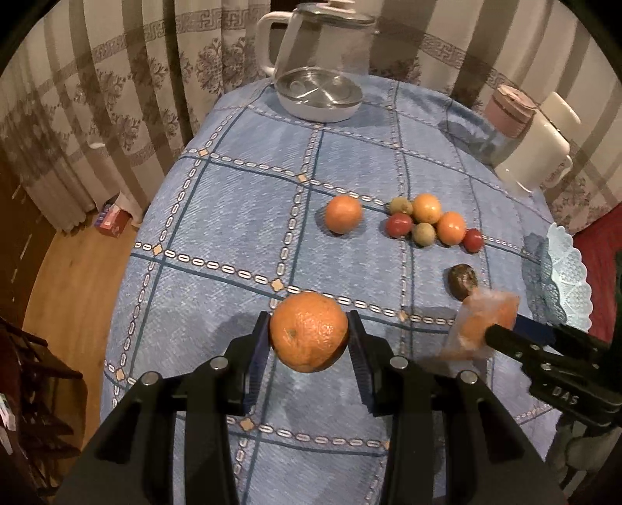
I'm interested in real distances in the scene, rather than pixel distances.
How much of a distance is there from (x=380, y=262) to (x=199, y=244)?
18.4 centimetres

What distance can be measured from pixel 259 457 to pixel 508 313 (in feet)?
0.78

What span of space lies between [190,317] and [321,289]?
12.3 cm

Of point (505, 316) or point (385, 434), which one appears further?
point (385, 434)

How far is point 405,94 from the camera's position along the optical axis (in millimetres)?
380

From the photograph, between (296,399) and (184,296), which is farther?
(184,296)

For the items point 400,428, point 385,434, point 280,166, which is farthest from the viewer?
point 280,166

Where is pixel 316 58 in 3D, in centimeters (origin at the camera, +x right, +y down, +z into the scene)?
(1.3, -36.3, 32.7)

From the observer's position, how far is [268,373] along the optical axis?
18.2 centimetres

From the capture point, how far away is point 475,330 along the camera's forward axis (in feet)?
0.51

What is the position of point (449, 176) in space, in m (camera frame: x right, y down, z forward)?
(0.221, -0.125, 0.315)

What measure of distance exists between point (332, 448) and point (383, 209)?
25.7cm

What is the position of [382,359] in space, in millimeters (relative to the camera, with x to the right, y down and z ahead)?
(26, 38, 78)

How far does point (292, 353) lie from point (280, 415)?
0.11m

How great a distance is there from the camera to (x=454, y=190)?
0.30 metres

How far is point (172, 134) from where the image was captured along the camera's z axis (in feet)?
1.75

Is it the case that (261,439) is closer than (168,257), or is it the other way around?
(261,439)

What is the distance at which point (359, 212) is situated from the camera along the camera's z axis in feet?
0.76

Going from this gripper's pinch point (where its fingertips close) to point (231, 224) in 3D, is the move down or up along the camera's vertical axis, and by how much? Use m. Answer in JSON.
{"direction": "up", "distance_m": 0.066}

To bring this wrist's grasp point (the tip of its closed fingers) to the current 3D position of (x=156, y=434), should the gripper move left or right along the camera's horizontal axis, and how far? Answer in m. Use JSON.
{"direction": "left", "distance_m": 0.043}

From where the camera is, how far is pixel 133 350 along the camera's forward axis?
0.530 feet

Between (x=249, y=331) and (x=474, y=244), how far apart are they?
27.7 centimetres

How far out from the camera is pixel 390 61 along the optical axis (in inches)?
15.46

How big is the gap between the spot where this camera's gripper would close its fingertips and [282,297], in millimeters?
87

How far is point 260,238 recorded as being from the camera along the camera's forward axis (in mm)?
231

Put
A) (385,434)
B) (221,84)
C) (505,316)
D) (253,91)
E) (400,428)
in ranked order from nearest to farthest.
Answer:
1. (400,428)
2. (505,316)
3. (385,434)
4. (253,91)
5. (221,84)

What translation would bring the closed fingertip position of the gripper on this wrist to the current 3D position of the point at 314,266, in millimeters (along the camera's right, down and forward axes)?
(5, -25, 99)
